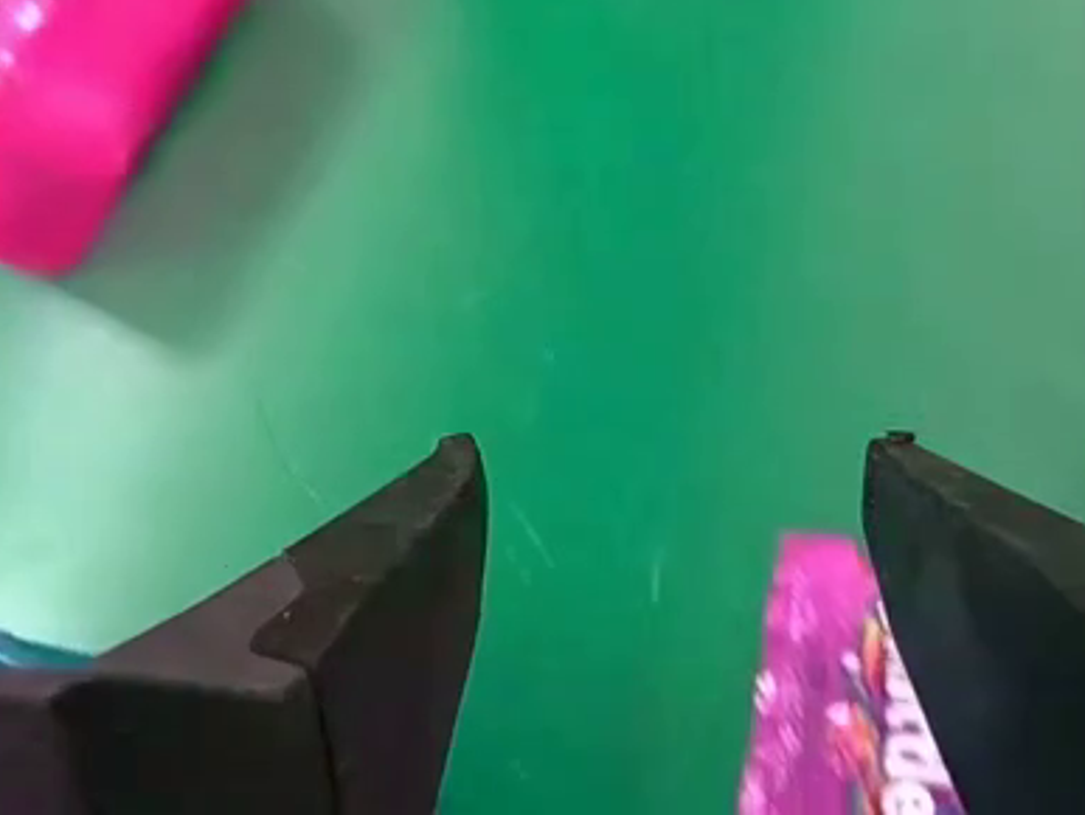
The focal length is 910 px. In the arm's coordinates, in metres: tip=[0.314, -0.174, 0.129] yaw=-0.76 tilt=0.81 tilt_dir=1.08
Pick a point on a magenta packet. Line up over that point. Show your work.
Magenta packet: pixel (839, 689)
Spot straight below the gripper: (783, 609)
Offset right in the image ≈ 0.011 m
Offset up in the image ≈ -0.019 m
Image right, in the arm's axes = (cos(yaw), sin(yaw)) = (cos(-0.76), sin(-0.76)) = (0.725, -0.689)
Image up, in the arm's axes = (-sin(yaw), cos(yaw)) = (0.689, 0.725)
Move = offset right × image right + offset up × image up = 0.011 × (0.725, -0.689) + (-0.019) × (0.689, 0.725) = (-0.005, -0.021) m
New position = tip + move = (0.314, -0.174) + (-0.005, -0.021) = (0.309, -0.195) m
Length of the move = √((-0.005)² + (-0.021)²) = 0.022 m
Lined up before moving (within 0.02 m)? 0.022 ≥ 0.02, so no
